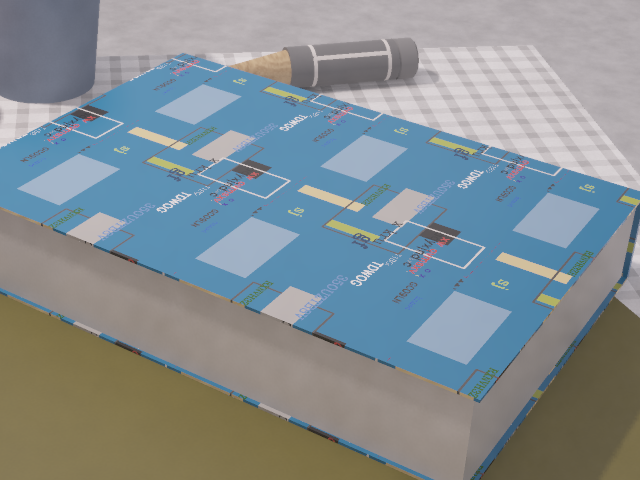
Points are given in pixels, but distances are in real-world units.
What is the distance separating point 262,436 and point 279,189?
0.090 metres

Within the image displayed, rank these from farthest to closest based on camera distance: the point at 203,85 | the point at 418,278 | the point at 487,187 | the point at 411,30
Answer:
the point at 411,30 → the point at 203,85 → the point at 487,187 → the point at 418,278

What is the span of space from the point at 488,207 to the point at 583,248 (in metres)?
0.036

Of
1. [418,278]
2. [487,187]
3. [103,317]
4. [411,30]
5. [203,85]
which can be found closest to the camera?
[418,278]

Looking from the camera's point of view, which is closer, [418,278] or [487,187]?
[418,278]

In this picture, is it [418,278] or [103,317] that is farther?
[103,317]

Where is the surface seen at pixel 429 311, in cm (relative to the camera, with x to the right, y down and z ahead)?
(3.1, 2.0, 34.0)

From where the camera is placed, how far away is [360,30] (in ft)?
9.527

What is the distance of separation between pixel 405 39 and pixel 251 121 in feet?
0.469

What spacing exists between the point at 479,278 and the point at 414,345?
41 millimetres

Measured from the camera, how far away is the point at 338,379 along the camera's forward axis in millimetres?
334

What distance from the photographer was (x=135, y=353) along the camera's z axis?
0.374 meters

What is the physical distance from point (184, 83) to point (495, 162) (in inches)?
4.99

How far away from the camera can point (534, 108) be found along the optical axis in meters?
0.542

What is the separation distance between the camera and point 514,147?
50.8 cm

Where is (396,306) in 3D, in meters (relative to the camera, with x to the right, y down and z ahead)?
(0.022, 0.019, 0.341)

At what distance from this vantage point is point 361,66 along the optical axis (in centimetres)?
54.5

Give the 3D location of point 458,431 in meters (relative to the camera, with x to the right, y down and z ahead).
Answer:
(0.037, 0.051, 0.318)

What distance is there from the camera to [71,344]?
1.236 feet

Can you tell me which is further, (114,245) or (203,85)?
(203,85)

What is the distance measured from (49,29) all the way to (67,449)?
8.90 inches

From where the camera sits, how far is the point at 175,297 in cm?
35.5

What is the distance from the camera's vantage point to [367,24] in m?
2.939
